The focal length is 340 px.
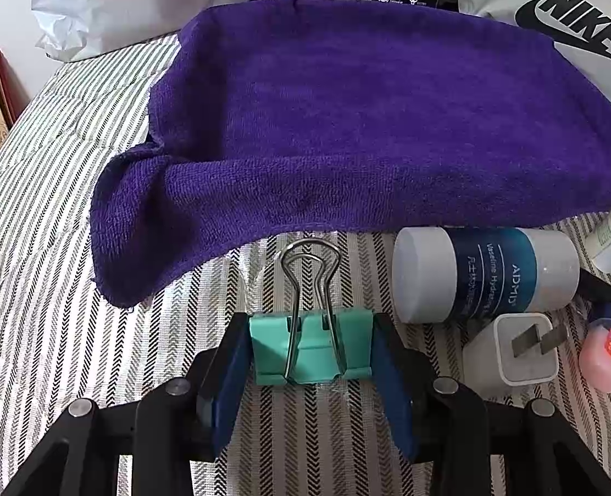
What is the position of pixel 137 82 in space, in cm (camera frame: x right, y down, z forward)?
(-13.8, -13.4, 22.6)

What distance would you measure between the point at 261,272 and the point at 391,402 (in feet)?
0.253

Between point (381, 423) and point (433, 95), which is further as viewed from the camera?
point (433, 95)

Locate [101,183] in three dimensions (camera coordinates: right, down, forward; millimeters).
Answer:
(-75, -23, 106)

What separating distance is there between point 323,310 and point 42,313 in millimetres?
135

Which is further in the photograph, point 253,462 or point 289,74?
point 289,74

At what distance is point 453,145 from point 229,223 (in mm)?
132

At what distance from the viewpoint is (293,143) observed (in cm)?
17.4

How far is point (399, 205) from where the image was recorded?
133mm

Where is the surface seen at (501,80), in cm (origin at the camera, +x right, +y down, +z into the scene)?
(16.6, -14.0, 22.3)

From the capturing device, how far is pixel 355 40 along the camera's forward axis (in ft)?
0.793

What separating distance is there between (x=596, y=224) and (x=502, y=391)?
0.142 m

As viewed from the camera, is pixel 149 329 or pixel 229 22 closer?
pixel 149 329

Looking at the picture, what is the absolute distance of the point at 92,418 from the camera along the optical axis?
0.060 meters

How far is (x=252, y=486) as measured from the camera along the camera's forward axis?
0.094m

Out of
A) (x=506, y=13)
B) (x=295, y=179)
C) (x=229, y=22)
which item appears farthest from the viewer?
(x=506, y=13)

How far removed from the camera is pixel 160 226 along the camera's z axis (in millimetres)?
122

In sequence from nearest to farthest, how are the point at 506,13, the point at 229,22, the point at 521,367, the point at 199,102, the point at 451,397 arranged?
the point at 451,397 → the point at 521,367 → the point at 199,102 → the point at 229,22 → the point at 506,13

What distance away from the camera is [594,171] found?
12.6cm

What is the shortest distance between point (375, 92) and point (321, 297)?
143 mm

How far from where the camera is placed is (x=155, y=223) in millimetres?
119

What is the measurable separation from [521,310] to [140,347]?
0.149m

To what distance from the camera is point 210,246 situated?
140 millimetres
